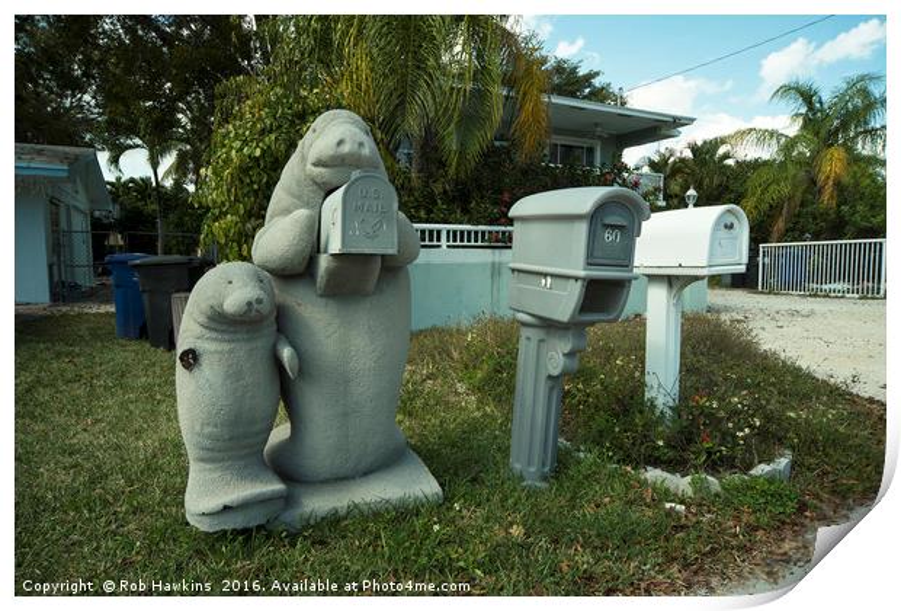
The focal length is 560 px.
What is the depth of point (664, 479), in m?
2.543
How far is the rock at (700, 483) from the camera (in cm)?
246.3
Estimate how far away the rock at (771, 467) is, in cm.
262.4
